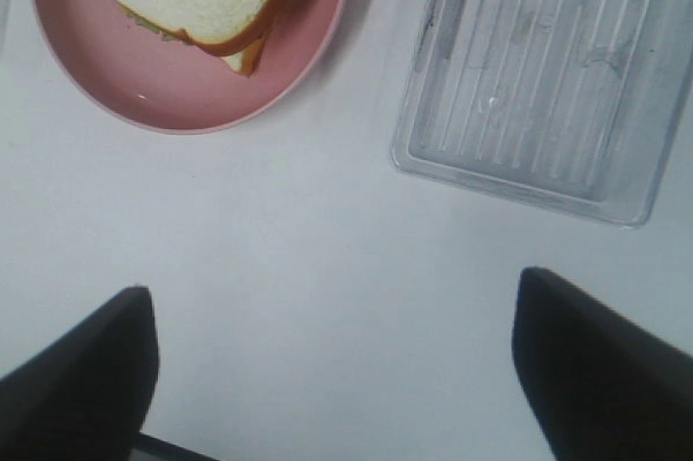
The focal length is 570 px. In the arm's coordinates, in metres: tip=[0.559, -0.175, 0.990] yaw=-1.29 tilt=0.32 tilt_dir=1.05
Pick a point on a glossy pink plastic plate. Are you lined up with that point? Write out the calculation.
Glossy pink plastic plate: at (160, 85)
Going straight down, the gripper lands at: (402, 167)
Error right in the picture ≈ -0.159 m
Error up in the picture ≈ 0.048 m
Picture right, in the arm's axes = (cos(yaw), sin(yaw)) = (cos(-1.29), sin(-1.29)) = (0.277, -0.961)
Picture up, in the arm's axes = (-sin(yaw), cos(yaw)) = (0.961, 0.277)
Move = error right * picture right + error up * picture up = -0.159 * (0.277, -0.961) + 0.048 * (0.961, 0.277) = (0.002, 0.166) m
Target = tip + move = (0.559, -0.175) + (0.002, 0.166) = (0.561, -0.009) m
Distance to move = sqrt(0.002^2 + 0.166^2) = 0.166 m
Lined up (within 0.02 m)? 0.166 >= 0.02, so no
